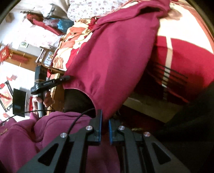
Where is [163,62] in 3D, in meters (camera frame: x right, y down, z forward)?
(0.119, -0.058, 0.124)

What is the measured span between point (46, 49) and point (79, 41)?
3.989ft

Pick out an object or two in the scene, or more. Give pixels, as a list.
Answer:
- magenta sweatshirt sleeve (33, 134)

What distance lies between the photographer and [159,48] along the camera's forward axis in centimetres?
12.2

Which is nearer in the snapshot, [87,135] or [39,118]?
[87,135]

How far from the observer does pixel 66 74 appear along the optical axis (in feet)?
1.06

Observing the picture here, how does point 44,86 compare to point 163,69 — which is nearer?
point 163,69

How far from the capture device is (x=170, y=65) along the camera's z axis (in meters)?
0.11

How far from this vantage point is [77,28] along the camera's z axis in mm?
556

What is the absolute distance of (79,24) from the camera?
1.829ft

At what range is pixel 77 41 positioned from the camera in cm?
53.8

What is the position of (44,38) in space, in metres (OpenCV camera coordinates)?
(-1.165, -1.047, 1.044)

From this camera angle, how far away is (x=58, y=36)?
1.12 meters

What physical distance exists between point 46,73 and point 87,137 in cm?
37.2

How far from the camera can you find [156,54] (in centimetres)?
13.1

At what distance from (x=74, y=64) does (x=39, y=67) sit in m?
0.15

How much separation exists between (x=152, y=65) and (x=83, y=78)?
0.753 ft

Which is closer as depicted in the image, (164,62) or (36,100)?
(164,62)
